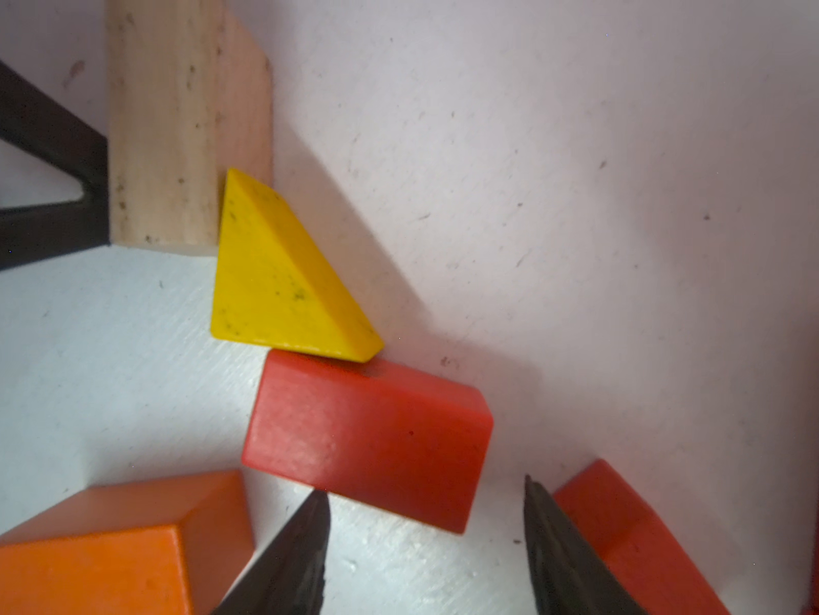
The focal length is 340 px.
Operator: fingertips—the red block at column 377, row 432 distance in cm? Answer in JSON.
Robot: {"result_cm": 3}
Operator: To center the orange block at column 135, row 547 on the gripper's axis, what sideways and vertical motion is required in cm? Answer in JSON. Use signs: + is right and down.
Robot: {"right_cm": -8, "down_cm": 1}
